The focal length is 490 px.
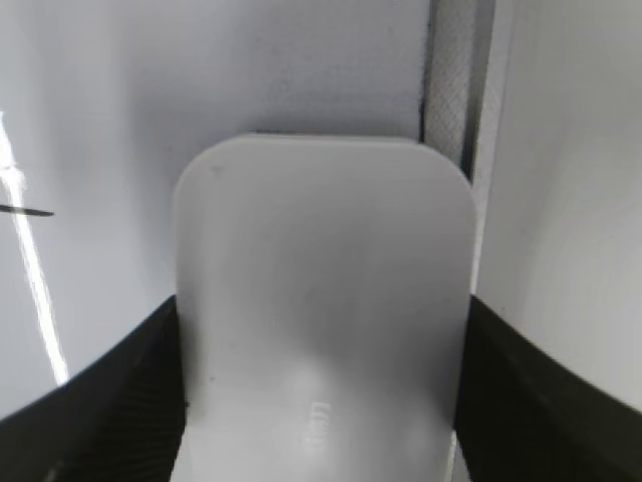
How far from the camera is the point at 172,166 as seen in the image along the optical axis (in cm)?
12.8

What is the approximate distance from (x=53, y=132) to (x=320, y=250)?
0.078m

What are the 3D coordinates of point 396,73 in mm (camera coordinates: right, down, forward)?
(17, -35, 116)

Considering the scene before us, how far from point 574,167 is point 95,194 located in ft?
0.424

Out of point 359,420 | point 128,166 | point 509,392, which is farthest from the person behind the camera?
point 128,166

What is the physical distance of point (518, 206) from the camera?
139mm

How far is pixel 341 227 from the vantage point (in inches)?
3.80

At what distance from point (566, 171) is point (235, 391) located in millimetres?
103

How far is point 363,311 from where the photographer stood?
0.327 feet

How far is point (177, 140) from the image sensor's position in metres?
0.125

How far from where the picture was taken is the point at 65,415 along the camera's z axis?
0.071 m

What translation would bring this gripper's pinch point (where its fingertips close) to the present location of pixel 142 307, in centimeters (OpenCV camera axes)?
(-5.2, 0.0, 2.6)

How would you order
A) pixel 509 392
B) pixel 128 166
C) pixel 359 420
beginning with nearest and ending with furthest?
1. pixel 509 392
2. pixel 359 420
3. pixel 128 166

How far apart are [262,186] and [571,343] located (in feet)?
0.389

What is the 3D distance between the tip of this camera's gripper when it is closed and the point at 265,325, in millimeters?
24

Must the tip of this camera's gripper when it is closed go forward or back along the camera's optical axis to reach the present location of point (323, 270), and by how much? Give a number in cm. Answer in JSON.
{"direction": "back", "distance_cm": 2.3}

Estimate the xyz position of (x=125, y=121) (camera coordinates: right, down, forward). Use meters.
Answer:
(-0.049, -0.025, 0.124)

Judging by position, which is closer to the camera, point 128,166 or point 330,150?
point 330,150

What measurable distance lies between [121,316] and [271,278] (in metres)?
0.073

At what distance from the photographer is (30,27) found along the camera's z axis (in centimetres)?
11.6

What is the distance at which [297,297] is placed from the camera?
99mm

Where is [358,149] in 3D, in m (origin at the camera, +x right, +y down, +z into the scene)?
(0.007, -0.014, 0.094)

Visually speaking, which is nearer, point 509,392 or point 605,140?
point 509,392

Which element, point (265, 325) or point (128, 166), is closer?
point (265, 325)

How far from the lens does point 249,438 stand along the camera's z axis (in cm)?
10.6

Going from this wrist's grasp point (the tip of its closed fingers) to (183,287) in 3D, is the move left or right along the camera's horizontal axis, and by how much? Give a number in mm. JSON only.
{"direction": "left", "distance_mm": 27}
